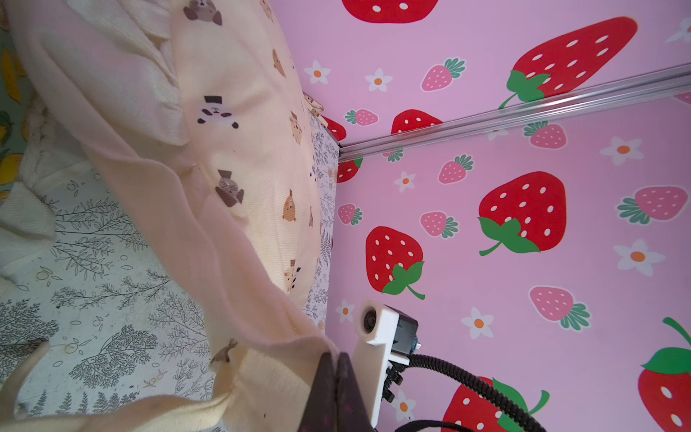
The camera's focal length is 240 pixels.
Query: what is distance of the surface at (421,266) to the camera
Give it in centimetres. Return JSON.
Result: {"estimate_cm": 62.5}
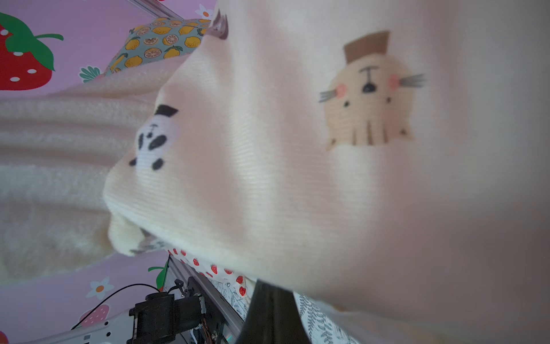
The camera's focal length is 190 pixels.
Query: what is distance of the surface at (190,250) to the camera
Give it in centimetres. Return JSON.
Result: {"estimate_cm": 6.9}
